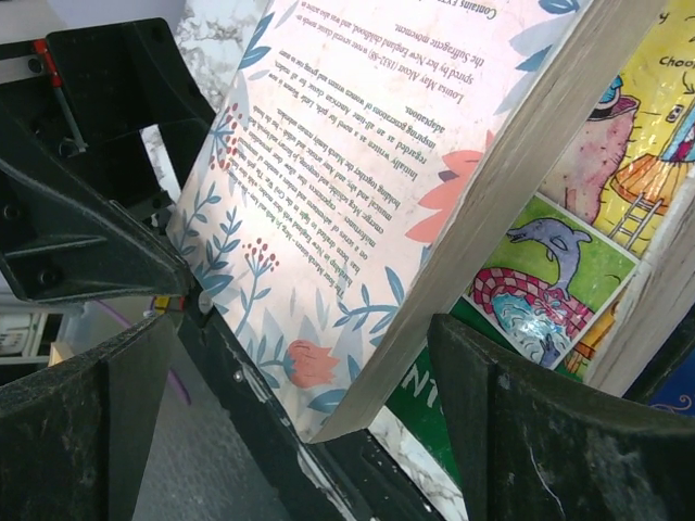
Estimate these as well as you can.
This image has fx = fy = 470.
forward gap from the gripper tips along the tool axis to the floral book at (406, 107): 1.4 inches
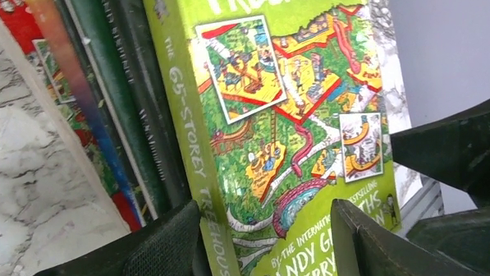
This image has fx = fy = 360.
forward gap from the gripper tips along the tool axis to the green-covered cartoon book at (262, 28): 2.5 inches
